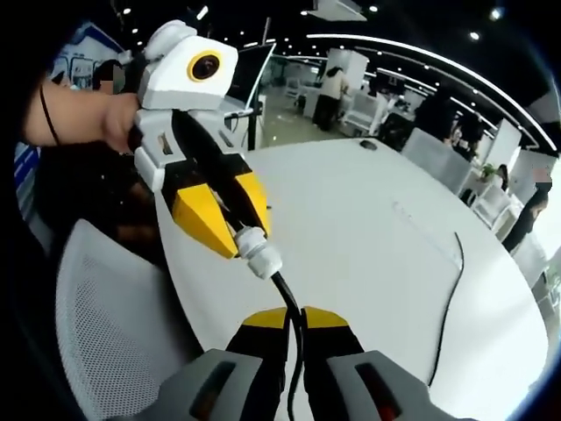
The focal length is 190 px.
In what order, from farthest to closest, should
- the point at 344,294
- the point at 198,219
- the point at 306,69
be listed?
1. the point at 306,69
2. the point at 344,294
3. the point at 198,219

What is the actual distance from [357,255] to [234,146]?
31.1 cm

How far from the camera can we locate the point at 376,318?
0.26 metres

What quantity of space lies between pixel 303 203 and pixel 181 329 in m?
0.38

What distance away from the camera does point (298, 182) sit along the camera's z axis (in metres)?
0.51

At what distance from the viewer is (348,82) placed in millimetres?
2693

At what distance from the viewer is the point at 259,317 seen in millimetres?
88

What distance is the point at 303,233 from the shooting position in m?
0.38

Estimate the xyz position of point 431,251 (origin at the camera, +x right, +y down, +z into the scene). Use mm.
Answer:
(386, 89, 389)

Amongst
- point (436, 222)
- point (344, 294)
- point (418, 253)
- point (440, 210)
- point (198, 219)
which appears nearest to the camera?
point (198, 219)

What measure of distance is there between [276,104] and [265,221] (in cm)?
494.6

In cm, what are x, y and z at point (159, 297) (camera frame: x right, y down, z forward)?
(-22.8, 13.9, 24.5)

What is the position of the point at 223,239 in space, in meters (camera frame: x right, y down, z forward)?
(-0.037, 0.012, 0.101)

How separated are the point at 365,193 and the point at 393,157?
0.53m

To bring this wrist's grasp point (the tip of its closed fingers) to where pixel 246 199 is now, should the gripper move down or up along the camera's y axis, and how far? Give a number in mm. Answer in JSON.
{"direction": "up", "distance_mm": 74}

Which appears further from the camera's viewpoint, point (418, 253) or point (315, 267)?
point (418, 253)

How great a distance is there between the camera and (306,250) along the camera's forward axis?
34.9cm

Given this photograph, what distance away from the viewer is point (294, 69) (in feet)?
13.53

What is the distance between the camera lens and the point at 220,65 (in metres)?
0.11

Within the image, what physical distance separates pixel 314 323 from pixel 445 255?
53.0 centimetres

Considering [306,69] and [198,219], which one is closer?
[198,219]

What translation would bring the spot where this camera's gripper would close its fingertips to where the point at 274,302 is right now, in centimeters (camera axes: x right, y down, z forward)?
(-2.6, 6.8, 14.1)

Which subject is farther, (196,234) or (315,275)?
(315,275)

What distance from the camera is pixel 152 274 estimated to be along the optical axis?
0.27m

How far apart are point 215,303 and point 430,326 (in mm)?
402

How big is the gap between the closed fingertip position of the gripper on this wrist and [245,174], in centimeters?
10.1

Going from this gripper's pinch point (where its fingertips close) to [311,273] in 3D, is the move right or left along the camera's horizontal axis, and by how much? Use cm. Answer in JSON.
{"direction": "right", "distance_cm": 3.5}
